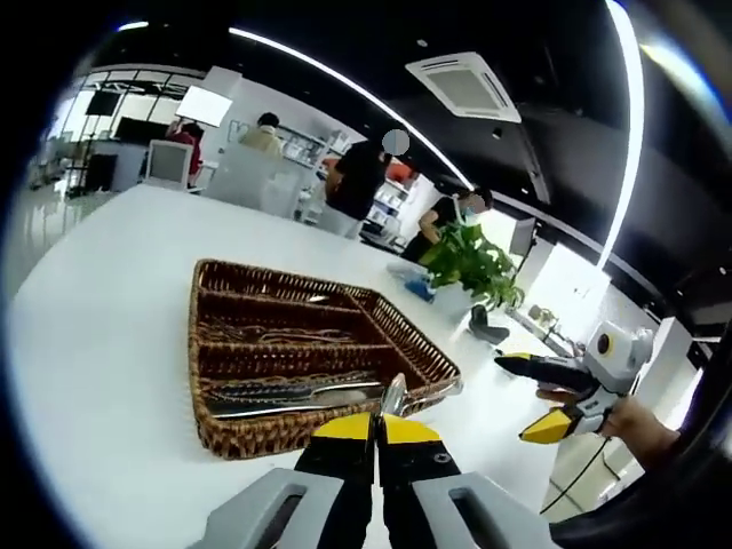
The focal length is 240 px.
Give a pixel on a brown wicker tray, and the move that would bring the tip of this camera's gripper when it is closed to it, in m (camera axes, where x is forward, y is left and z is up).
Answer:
(229, 435), offset (-0.007, 0.097, -0.044)

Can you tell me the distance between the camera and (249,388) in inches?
7.92

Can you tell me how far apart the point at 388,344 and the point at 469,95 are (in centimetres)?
261.7

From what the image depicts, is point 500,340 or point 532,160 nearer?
point 500,340

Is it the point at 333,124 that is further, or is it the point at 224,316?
the point at 333,124

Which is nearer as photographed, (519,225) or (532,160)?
(519,225)

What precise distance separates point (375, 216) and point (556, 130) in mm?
4141

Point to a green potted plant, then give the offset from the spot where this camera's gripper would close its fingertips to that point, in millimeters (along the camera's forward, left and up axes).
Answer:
[475, 263], offset (578, -300, 144)

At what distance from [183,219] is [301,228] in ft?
1.80

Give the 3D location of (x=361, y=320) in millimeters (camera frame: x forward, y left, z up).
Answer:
(380, 27, -43)

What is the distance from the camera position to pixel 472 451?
0.872 feet

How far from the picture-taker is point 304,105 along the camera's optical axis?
330.2cm

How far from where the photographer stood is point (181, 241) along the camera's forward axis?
363mm

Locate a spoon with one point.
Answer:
[394, 396]

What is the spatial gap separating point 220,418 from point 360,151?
1.69m

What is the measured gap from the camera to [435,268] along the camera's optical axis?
2.576 feet

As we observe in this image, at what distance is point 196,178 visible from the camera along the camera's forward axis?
1567 mm

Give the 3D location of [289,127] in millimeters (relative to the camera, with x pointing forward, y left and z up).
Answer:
(3375, 1608, 2997)

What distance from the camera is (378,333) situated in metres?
0.35

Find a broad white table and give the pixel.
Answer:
[103, 343]

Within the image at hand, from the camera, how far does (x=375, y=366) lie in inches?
13.12
